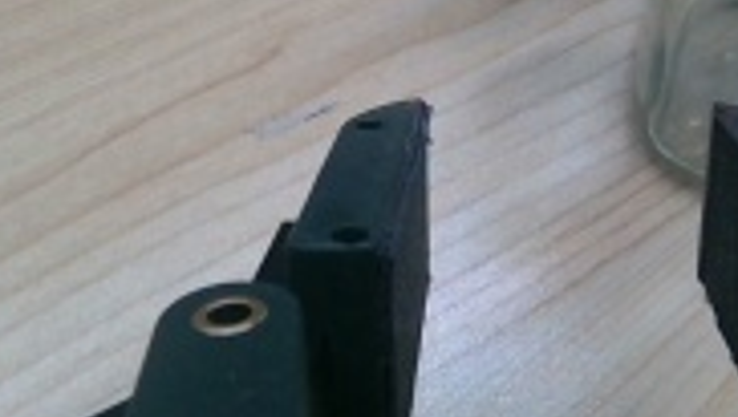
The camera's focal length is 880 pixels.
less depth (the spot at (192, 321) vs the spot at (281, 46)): the spot at (192, 321)
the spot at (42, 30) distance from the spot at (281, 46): 5.2cm
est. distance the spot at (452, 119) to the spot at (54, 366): 8.5cm
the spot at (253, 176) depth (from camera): 17.3cm
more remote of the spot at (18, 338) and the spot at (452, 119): the spot at (452, 119)
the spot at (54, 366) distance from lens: 15.1cm
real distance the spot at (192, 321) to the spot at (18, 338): 9.4cm
